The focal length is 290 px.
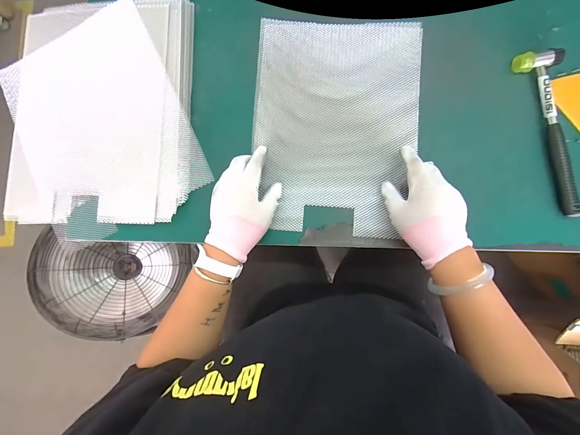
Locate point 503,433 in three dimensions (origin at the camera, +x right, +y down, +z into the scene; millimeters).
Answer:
(155, 156, 209)

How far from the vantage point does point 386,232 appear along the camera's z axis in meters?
0.418

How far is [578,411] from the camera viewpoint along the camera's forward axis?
276 mm

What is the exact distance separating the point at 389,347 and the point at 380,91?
369mm

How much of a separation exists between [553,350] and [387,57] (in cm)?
79.5

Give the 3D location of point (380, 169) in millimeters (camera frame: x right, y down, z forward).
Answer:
(139, -73, 440)

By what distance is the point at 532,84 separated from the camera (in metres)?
0.428

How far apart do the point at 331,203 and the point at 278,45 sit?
25.4 cm

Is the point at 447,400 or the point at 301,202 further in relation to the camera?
the point at 301,202

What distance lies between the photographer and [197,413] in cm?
21.8

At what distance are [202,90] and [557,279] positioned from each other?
118.1cm

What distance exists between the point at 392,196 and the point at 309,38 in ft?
0.908

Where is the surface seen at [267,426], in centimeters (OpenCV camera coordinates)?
(-1.6, 14.7, 20.3)

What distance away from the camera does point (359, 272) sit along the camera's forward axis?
0.644 metres

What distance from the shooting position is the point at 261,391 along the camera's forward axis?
0.228m

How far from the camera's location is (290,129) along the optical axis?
46.1cm

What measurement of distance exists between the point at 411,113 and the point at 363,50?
0.124m

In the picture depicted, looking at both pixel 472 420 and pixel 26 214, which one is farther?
pixel 26 214

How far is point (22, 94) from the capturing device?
1.518 ft

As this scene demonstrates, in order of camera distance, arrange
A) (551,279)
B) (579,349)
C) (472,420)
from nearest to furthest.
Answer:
(472,420), (579,349), (551,279)

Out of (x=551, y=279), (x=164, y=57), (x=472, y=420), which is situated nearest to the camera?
(x=472, y=420)

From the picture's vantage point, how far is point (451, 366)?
25.3 centimetres

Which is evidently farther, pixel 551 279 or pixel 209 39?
pixel 551 279
